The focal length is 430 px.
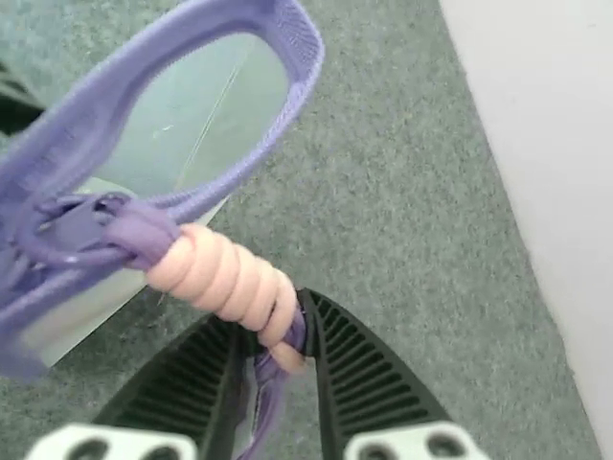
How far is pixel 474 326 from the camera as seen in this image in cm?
43.0

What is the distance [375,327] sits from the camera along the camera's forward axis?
1.232ft

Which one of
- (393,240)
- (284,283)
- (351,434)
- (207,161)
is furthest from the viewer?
(393,240)

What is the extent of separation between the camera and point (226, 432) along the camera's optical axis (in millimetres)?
84

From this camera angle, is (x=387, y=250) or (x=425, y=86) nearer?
(x=387, y=250)

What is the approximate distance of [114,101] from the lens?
11.0 cm

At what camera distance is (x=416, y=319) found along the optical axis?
398 millimetres

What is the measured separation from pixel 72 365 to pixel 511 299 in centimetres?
40.8

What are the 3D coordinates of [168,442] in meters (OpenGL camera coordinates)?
(-0.024, -0.034, -0.069)

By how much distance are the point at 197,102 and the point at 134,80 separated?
0.744ft

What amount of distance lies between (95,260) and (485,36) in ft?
1.546

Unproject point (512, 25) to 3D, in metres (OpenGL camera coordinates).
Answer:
(0.191, 0.200, -0.422)

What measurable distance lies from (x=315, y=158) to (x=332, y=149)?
0.021 m

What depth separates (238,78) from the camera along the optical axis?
1.135ft

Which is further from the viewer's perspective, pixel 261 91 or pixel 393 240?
pixel 393 240

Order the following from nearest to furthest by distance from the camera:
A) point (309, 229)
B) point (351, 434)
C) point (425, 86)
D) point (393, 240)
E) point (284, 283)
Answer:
point (351, 434) → point (284, 283) → point (309, 229) → point (393, 240) → point (425, 86)

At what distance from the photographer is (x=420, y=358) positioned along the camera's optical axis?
39.3cm

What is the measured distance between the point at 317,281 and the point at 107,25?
0.798ft

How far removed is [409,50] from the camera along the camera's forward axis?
44.4 cm

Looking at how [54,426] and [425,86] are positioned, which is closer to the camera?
[54,426]

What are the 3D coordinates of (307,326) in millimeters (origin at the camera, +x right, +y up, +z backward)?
(-2, -24, -108)

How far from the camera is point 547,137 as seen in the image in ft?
1.411

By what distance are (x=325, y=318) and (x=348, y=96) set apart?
32.5cm
